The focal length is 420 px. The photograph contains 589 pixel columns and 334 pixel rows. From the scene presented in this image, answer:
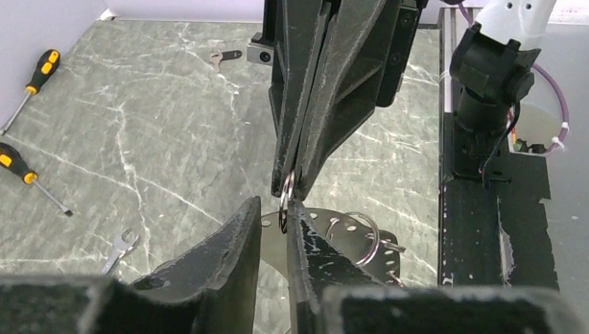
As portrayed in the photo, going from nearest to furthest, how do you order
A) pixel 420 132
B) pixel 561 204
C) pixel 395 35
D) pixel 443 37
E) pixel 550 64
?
pixel 395 35
pixel 561 204
pixel 420 132
pixel 550 64
pixel 443 37

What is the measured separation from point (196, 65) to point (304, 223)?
672 mm

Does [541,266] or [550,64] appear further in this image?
[550,64]

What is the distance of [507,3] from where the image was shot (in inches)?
16.95

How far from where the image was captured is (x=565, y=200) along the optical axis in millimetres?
491

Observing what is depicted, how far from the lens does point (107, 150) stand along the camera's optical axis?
62.7 centimetres

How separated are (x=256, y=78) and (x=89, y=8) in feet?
1.46

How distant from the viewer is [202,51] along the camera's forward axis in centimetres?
75.8

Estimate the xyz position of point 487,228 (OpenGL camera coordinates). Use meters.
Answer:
(0.223, -0.071, -0.479)

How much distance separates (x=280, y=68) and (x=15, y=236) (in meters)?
0.53

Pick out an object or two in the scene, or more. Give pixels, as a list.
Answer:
- small wire ring (288, 186)
- keyring (355, 217)

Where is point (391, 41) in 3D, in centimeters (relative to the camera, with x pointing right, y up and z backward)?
(4.2, 5.4, -17.8)

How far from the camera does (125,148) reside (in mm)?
625

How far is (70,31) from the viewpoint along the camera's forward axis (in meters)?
0.81

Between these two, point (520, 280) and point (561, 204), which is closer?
point (520, 280)

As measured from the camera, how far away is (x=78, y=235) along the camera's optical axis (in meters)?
0.54

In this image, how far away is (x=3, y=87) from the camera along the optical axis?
68.7 centimetres

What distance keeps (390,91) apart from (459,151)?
15.00 inches
